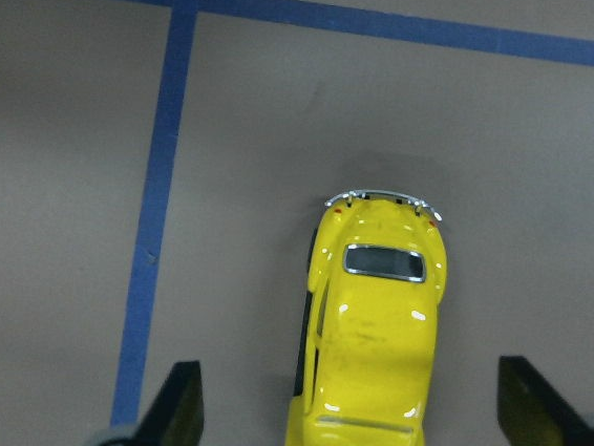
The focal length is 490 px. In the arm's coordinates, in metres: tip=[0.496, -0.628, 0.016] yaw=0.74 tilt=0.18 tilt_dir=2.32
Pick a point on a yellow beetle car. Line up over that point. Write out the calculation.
Yellow beetle car: at (377, 256)
Where the gripper would land: (346, 369)
Offset right in the picture ≈ 0.010 m
Offset up in the picture ≈ 0.037 m
Picture right, in the arm's axes = (cos(yaw), sin(yaw)) = (cos(0.74), sin(0.74)) = (0.738, 0.674)
Picture up, in the arm's axes = (-sin(yaw), cos(yaw)) = (-0.674, 0.738)
Move = offset right · picture right + offset up · picture up = 0.010 · (0.738, 0.674) + 0.037 · (-0.674, 0.738) = (-0.018, 0.034) m
Goal = tip + move = (0.496, -0.628) + (-0.018, 0.034) = (0.478, -0.594) m
Length of the move = √((-0.018)² + 0.034²) = 0.038 m
Lined up before moving (within 0.02 m)? 0.038 ≥ 0.02, so no
